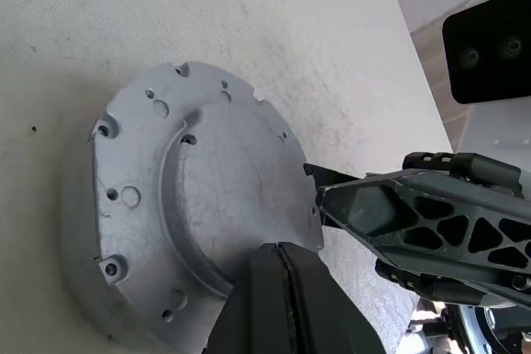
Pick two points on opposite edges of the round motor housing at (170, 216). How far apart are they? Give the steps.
Real span ≈ 9.5 cm
Opposite edges: (78, 302), (280, 114)
Apparent span = √((280 − 78)² + (302 − 114)²) = 276 px
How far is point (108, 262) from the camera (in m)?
0.083
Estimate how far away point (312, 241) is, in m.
0.122
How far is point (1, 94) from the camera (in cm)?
10.5
